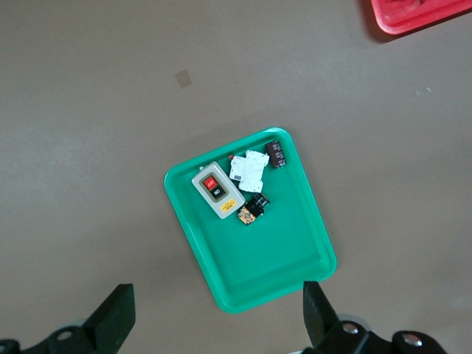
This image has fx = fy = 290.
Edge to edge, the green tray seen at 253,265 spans 26 centimetres.
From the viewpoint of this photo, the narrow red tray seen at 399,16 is 54 centimetres away.
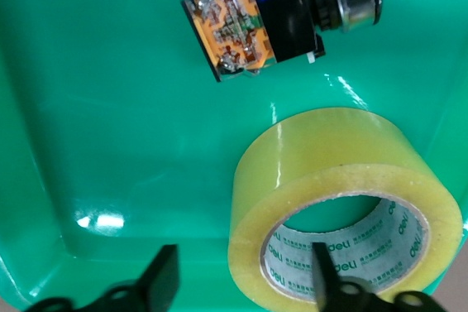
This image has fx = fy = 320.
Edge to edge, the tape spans 9 centimetres.
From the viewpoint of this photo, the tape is 14 centimetres away.
